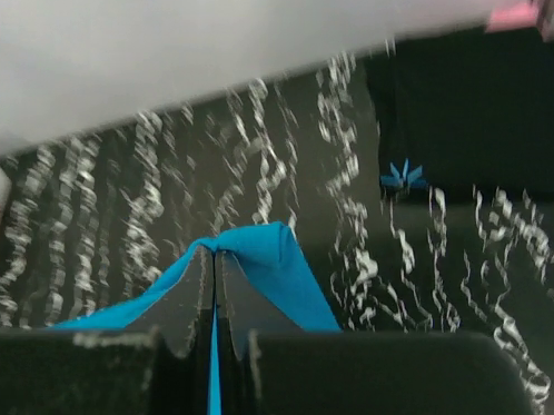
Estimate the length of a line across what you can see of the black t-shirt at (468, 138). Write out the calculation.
True span ≈ 22.5 cm
Edge pixels: (467, 30), (469, 198)
Span in pixels = √((469 - 467)² + (198 - 30)²) = 168 px
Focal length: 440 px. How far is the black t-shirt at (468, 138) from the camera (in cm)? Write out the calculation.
Depth = focal length · true span / span in pixels = 440 · 22.5 / 168 = 58.9 cm
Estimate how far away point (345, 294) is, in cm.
56.2
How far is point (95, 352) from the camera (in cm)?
3.3
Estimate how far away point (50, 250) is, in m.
0.771
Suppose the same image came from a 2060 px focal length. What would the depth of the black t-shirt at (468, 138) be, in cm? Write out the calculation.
Depth = focal length · true span / span in pixels = 2060 · 22.5 / 168 = 275.9 cm
